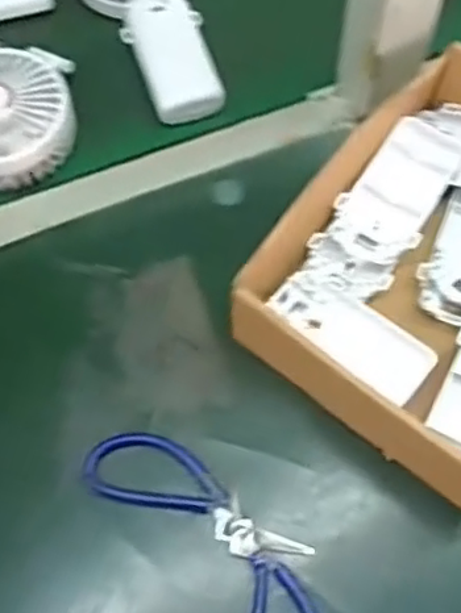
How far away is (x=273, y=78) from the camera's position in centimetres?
54.3

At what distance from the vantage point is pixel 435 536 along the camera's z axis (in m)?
0.40

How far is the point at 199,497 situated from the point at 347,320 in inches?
5.22

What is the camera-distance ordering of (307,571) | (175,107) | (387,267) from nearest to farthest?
(307,571) < (387,267) < (175,107)

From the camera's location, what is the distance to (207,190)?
0.49 metres

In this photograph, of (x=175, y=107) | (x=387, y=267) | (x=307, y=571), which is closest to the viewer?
(x=307, y=571)

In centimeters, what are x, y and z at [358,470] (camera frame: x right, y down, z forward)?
(7.3, 9.3, 42.3)

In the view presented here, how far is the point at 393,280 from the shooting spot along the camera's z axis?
1.504 ft

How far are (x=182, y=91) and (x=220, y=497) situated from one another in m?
0.27

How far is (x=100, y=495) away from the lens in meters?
0.42

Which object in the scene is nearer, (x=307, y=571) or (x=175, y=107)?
(x=307, y=571)

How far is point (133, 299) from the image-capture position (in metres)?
0.46

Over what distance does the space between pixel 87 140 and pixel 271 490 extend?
0.870ft

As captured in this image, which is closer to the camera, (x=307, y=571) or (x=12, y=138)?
(x=307, y=571)

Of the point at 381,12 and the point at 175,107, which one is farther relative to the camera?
the point at 175,107

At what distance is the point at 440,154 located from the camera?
0.47m

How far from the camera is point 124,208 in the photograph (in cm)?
48.2

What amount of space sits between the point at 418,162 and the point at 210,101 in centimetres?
14.8

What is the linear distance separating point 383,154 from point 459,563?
0.24 metres

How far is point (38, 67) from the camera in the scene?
0.51 m

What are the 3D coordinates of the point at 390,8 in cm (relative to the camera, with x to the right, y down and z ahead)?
(8.9, -16.2, 42.9)

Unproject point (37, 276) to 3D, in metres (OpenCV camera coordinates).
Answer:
(-0.111, -0.016, 0.454)

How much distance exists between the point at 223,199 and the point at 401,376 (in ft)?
0.52
